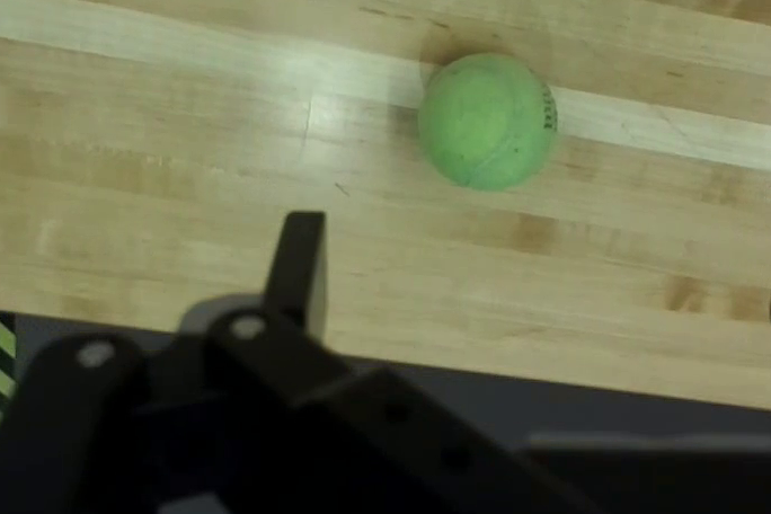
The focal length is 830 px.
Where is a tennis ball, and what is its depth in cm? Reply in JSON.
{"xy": [487, 111], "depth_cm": 36.1}
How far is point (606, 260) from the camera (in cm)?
47.8
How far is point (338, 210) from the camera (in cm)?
45.1
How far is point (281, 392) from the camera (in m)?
0.10
